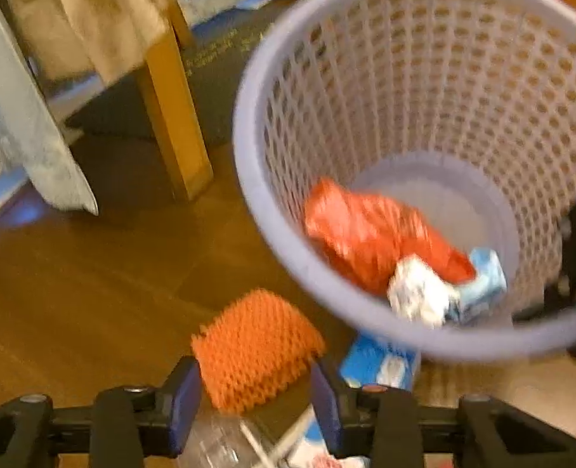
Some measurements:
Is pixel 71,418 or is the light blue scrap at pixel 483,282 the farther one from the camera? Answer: The light blue scrap at pixel 483,282 lies farther out.
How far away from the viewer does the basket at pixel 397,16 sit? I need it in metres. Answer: About 0.285 m.
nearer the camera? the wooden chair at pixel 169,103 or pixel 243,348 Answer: Pixel 243,348 is closer to the camera.
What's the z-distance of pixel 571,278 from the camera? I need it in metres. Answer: Approximately 0.180 m.
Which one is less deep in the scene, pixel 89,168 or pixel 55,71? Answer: Pixel 55,71 is nearer the lens.
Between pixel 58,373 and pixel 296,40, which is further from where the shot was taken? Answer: The farther one is pixel 58,373.
